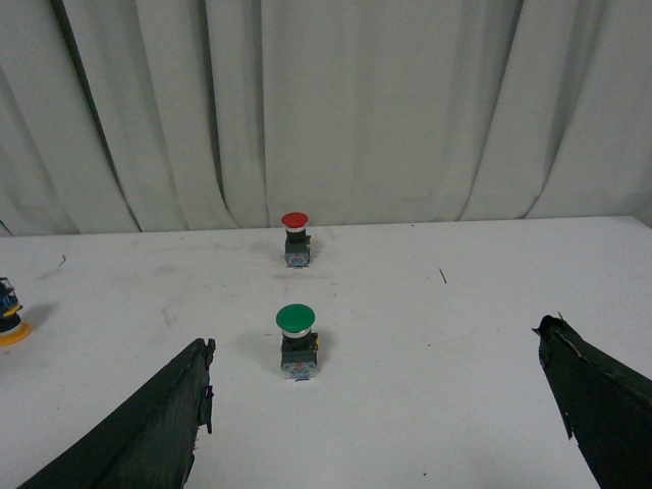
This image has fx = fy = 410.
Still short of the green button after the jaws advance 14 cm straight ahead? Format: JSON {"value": true}
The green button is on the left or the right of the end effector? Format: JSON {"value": "left"}
